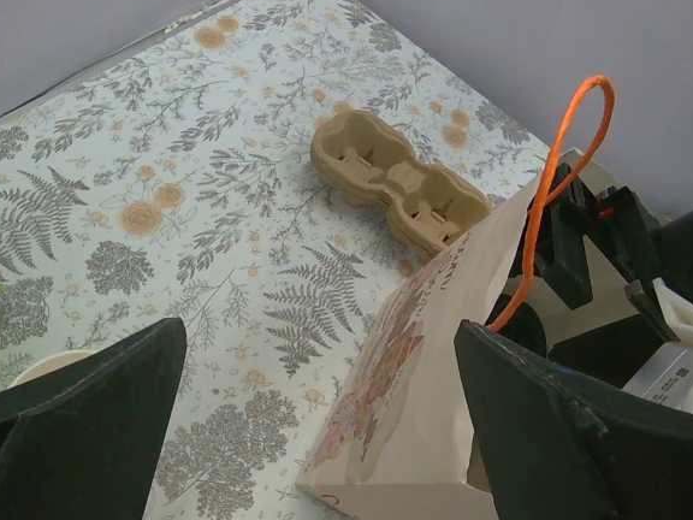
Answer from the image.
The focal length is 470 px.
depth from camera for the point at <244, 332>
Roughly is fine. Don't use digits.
Eighteen inches.
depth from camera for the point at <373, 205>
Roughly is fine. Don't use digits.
Twenty-one inches.
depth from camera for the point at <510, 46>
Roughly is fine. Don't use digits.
Twenty-eight inches.
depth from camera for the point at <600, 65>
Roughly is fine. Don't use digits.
Twenty-six inches.
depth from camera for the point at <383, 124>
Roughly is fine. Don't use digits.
Twenty-two inches.
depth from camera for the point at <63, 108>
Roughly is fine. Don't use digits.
Twenty inches.
